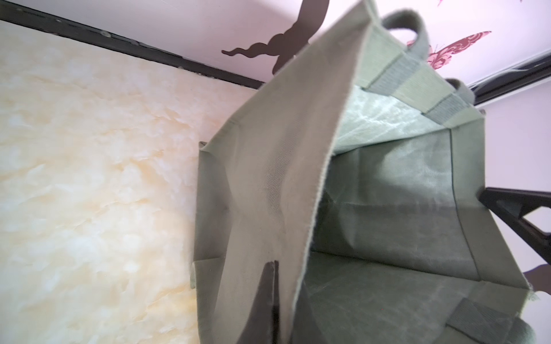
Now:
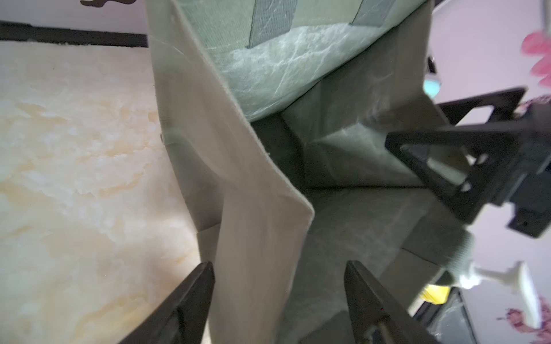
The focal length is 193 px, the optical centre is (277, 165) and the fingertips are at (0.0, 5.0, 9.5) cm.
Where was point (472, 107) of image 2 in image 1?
[535, 208]
